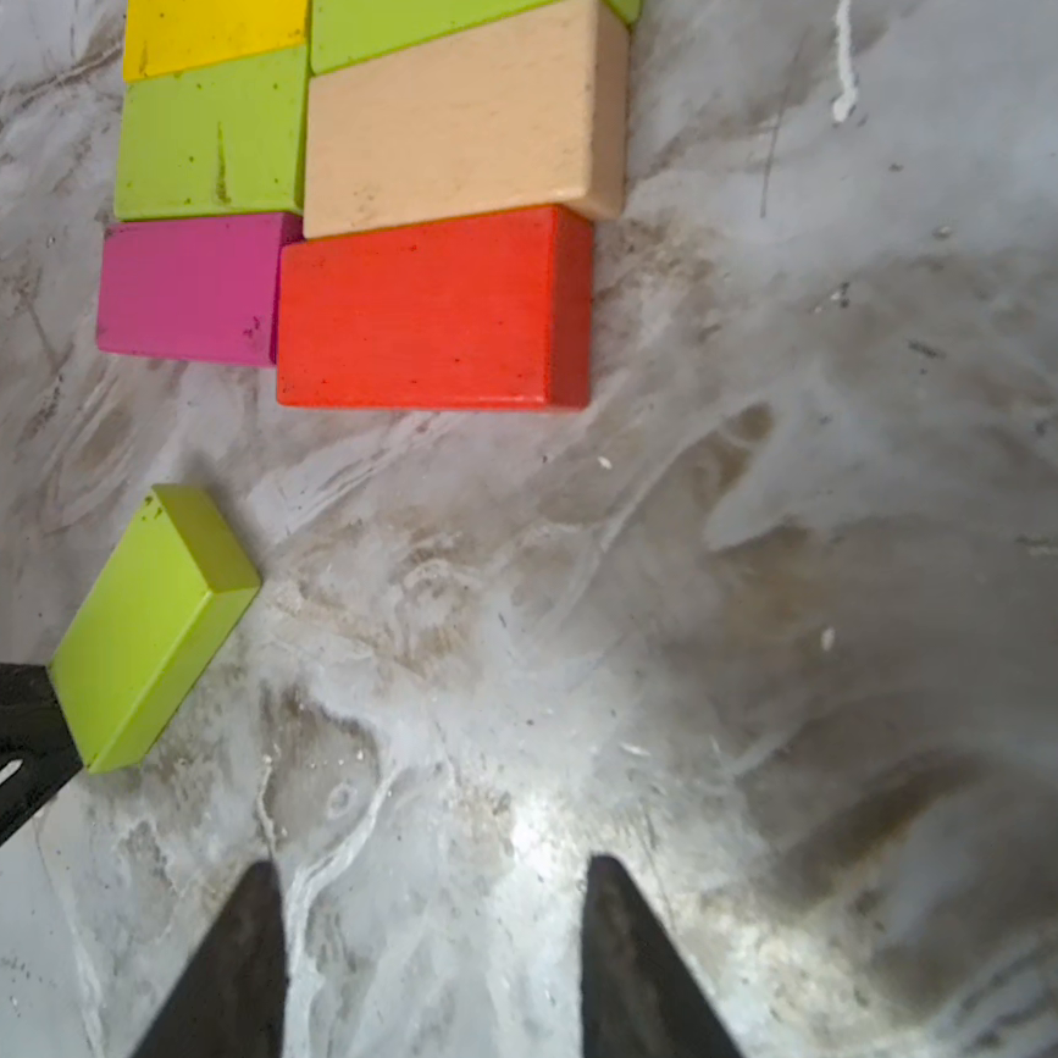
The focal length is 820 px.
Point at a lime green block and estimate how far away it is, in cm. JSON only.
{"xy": [177, 581], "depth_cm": 17.4}
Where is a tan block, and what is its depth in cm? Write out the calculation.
Pixel: (470, 123)
Endpoints: (460, 33), (471, 214)
Span in the image = sqrt((471 - 460)^2 + (214 - 33)^2) = 181 px
Real span ≈ 2.9 cm
Depth = focal length * real span / span in the image = 820 * 2.9 / 181 = 13.1 cm
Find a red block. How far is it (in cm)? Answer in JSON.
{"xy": [438, 316], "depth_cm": 13.6}
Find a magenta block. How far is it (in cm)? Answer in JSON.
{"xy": [186, 271], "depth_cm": 17.5}
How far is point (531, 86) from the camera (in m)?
0.13
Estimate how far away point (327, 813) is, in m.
0.17
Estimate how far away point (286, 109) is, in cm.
15.9
